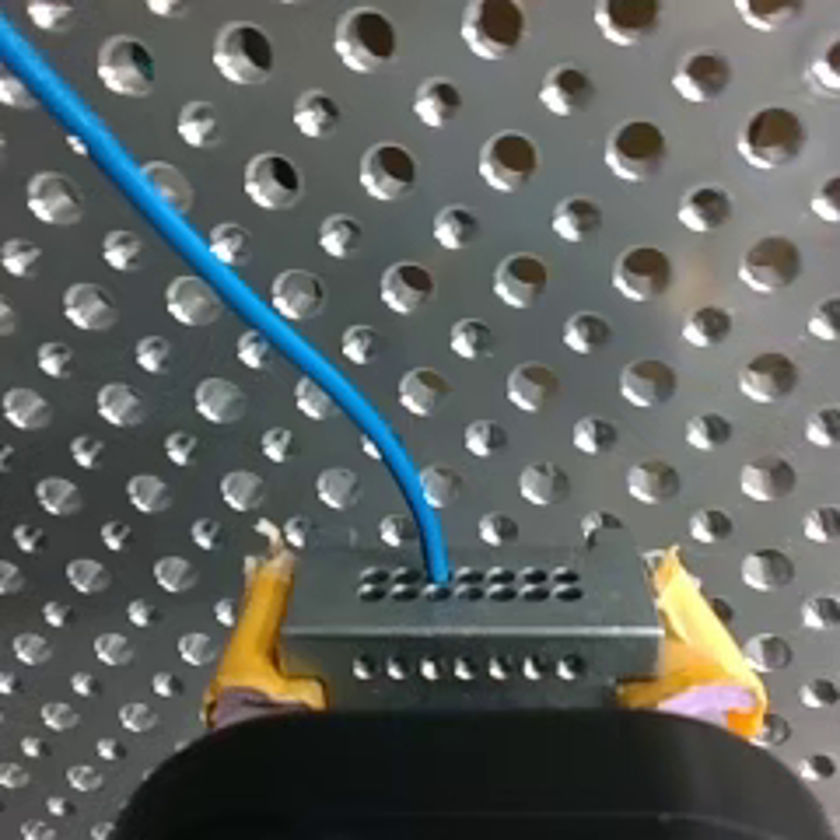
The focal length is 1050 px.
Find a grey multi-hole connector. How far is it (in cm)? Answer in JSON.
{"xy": [526, 635], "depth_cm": 11.1}
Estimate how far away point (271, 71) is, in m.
0.17
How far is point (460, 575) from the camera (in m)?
0.12
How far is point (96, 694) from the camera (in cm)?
24.5
